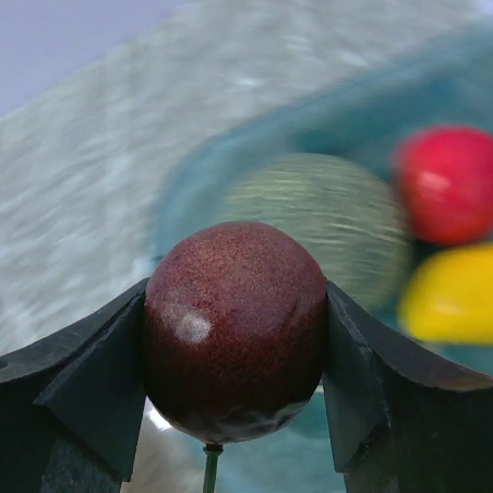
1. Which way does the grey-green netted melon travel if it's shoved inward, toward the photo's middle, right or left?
left
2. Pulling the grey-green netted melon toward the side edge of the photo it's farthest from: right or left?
left
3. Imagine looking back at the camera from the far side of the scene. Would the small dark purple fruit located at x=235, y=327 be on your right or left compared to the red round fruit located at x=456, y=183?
right
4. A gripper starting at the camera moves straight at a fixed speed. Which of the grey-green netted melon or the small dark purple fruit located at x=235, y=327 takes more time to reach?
the grey-green netted melon
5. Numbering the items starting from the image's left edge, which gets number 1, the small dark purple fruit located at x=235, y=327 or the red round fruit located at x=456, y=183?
the small dark purple fruit
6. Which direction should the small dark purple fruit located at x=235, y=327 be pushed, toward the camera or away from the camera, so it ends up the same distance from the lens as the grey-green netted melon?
away from the camera
